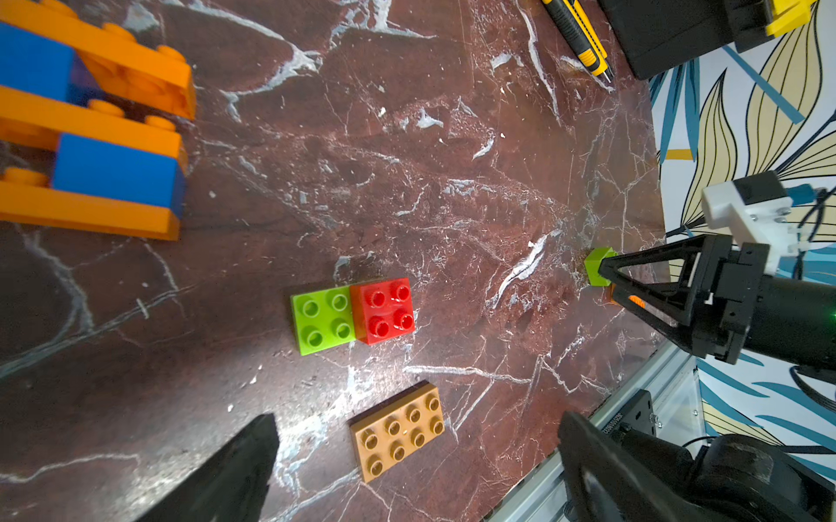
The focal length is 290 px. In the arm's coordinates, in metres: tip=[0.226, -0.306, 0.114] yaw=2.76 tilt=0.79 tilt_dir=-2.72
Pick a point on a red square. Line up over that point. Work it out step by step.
Red square: at (383, 309)
Going straight down, the gripper lands at: (322, 358)
Gap right in the image ≈ 0.025 m
Gap up in the image ≈ 0.028 m
Image right, in the arm's axes = (cos(yaw), sin(yaw)) = (cos(2.76), sin(2.76)) = (-0.928, 0.372)
Image up, in the arm's axes = (-sin(yaw), cos(yaw)) = (-0.372, -0.928)
Move = gap right · image right + gap up · image up = 0.025 · (-0.928, 0.372) + 0.028 · (-0.372, -0.928) = (-0.034, -0.017) m
Target = tip + move = (0.226, -0.306) + (-0.034, -0.017) = (0.192, -0.323) m
Distance to move = √((-0.034)² + (-0.017)²) = 0.038 m
Lined up before the move (within 0.02 m)? 0.038 ≥ 0.02, so no
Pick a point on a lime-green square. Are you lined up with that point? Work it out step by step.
Lime-green square: at (322, 320)
Going straight down, the gripper lands at: (322, 358)
Gap right in the image ≈ -0.004 m
Gap up in the image ≈ 0.023 m
Image right, in the arm's axes = (cos(yaw), sin(yaw)) = (cos(2.76), sin(2.76)) = (-0.928, 0.372)
Image up, in the arm's axes = (-sin(yaw), cos(yaw)) = (-0.372, -0.928)
Move = gap right · image right + gap up · image up = -0.004 · (-0.928, 0.372) + 0.023 · (-0.372, -0.928) = (-0.005, -0.023) m
Target = tip + move = (0.226, -0.306) + (-0.005, -0.023) = (0.221, -0.329) m
Distance to move = √((-0.005)² + (-0.023)²) = 0.024 m
Lined up (within 0.02 m)? 0.024 ≥ 0.02, so no
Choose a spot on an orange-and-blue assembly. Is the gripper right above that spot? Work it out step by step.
Orange-and-blue assembly: at (90, 135)
Going straight down, the gripper lands at: (322, 358)
Gap right in the image ≈ -0.095 m
Gap up in the image ≈ 0.093 m
Image right, in the arm's axes = (cos(yaw), sin(yaw)) = (cos(2.76), sin(2.76)) = (-0.928, 0.372)
Image up, in the arm's axes = (-sin(yaw), cos(yaw)) = (-0.372, -0.928)
Move = gap right · image right + gap up · image up = -0.095 · (-0.928, 0.372) + 0.093 · (-0.372, -0.928) = (0.054, -0.122) m
Target = tip + move = (0.226, -0.306) + (0.054, -0.122) = (0.280, -0.428) m
Distance to move = √(0.054² + (-0.122)²) = 0.133 m
Lined up (within 0.02 m)? 0.133 ≥ 0.02, so no
